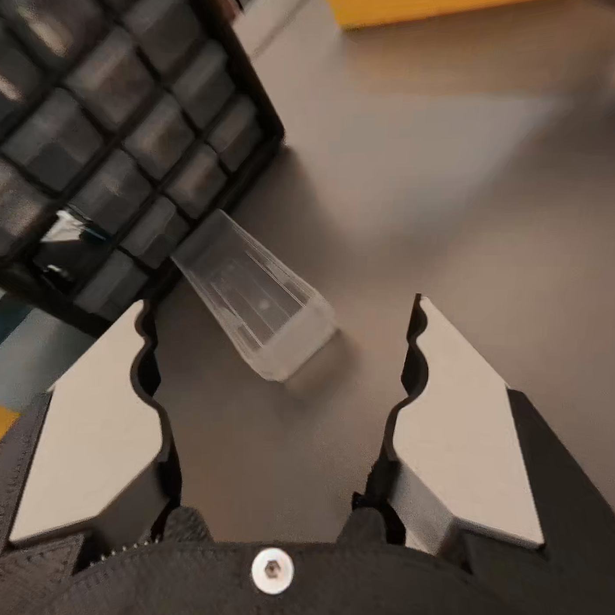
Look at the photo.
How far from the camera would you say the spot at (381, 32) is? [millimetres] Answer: Approximately 402 millimetres
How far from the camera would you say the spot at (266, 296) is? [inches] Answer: Approximately 10.5 inches
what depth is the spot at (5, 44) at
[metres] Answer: Approximately 0.203 metres
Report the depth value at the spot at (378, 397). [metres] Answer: Approximately 0.192 metres
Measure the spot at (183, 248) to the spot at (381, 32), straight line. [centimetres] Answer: Approximately 32.1 centimetres
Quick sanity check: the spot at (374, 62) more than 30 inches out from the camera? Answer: No
